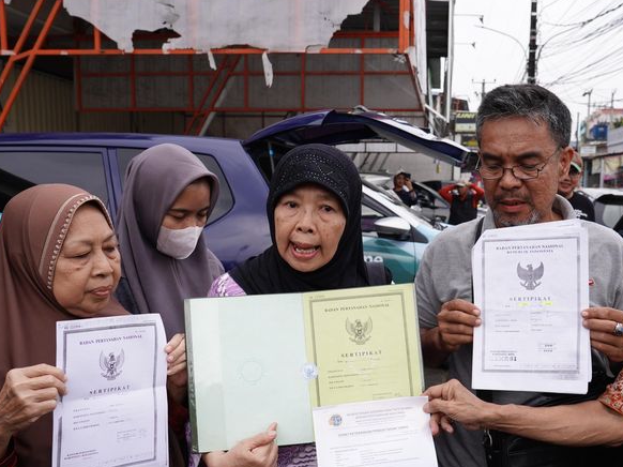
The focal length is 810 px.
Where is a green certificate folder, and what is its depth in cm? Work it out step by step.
Location: (295, 359)
Edges: (191, 386), (419, 329)
Apparent size = sqrt((419 - 191)**2 + (386 - 329)**2) = 235 px
Physical size ~ 39.6 cm
Distance from the camera = focal length * physical size / apparent size = 810 * 39.6 / 235 = 136.5 cm
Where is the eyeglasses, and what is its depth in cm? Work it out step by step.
Location: (514, 169)
Edges: (473, 175), (559, 152)
Apparent size = sqrt((559 - 473)**2 + (175 - 152)**2) = 89 px
Physical size ~ 16.9 cm
Distance from the camera = focal length * physical size / apparent size = 810 * 16.9 / 89 = 153.8 cm
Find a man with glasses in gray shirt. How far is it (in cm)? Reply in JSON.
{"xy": [445, 343], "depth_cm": 150.0}
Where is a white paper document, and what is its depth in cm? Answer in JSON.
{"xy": [109, 404], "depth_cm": 134.5}
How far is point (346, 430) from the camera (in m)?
1.33
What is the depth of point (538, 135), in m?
1.51
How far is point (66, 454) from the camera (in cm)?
132.1
